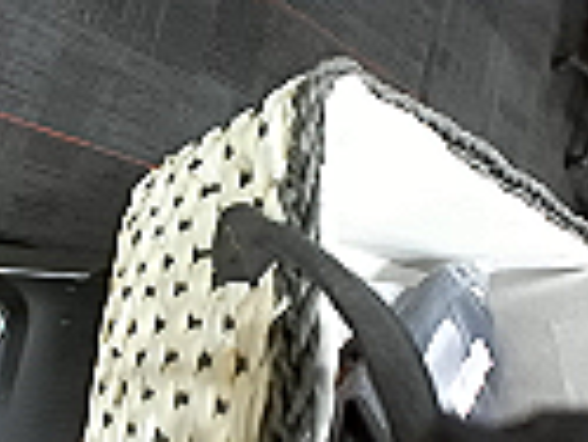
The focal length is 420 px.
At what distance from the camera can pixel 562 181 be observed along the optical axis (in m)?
1.748

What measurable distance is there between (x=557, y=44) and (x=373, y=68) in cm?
106.8

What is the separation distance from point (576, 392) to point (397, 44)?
3.320ft

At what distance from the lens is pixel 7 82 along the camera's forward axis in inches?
25.41

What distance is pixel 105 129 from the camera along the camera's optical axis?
0.729 metres

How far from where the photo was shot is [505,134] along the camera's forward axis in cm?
147.7

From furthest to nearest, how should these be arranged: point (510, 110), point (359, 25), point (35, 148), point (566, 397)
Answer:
point (510, 110) > point (359, 25) > point (35, 148) > point (566, 397)

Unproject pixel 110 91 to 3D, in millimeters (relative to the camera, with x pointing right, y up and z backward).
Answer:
(-316, 223, -732)

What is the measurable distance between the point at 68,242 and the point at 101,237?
52 mm

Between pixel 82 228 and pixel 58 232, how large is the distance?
0.036 meters

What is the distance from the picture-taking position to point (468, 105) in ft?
4.410

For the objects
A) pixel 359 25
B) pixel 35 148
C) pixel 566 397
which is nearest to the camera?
pixel 566 397

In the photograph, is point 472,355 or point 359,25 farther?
point 359,25

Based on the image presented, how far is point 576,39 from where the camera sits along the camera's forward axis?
178.8 centimetres

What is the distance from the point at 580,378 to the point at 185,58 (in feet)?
2.556

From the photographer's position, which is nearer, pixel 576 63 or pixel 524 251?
pixel 524 251

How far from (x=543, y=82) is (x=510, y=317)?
1.566m

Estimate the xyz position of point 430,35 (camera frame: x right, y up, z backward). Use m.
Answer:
(0.394, 0.536, -1.227)

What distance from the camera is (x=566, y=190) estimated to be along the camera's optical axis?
178.1cm

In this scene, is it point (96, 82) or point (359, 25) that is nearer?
point (96, 82)

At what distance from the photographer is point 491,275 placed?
425 mm

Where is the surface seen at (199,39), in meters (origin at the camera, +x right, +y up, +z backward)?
(-0.182, 0.350, -0.825)

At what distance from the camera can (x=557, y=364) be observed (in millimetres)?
370
